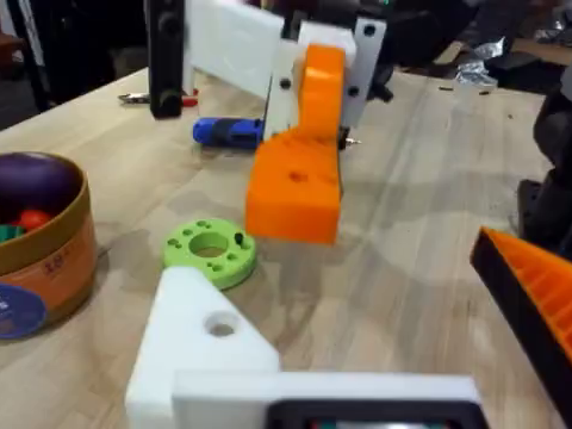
* **range to pixel 2,94:** 294.1 cm
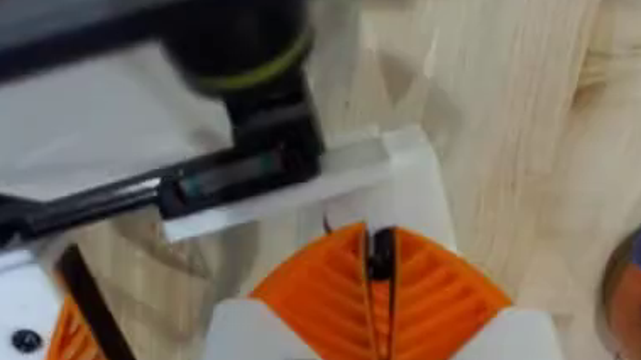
* **range to pixel 579,107:** 37.8 cm
